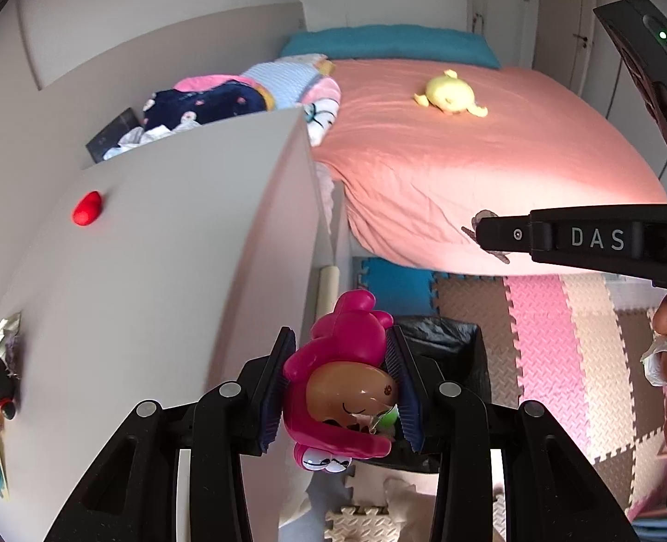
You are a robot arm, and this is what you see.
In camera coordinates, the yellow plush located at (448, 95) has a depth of 80 cm.
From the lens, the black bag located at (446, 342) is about 68 cm away.
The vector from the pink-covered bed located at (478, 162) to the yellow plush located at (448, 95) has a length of 34 cm.
